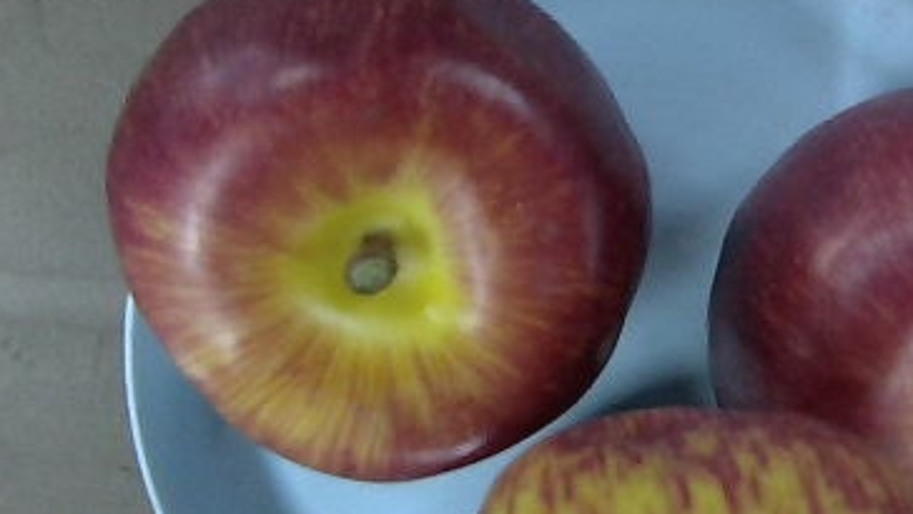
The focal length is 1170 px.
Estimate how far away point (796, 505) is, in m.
0.12
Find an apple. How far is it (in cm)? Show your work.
Position in the image: (379, 186)
Edges: (151, 326), (611, 96)
Size in the image = sqrt((611 - 151)^2 + (326 - 96)^2) = 514 px
Real size ≈ 7.0 cm
Depth = focal length * real size / size in the image = 1170 * 7.0 / 514 = 15.9 cm
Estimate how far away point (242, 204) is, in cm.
14.9
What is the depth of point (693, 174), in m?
0.22
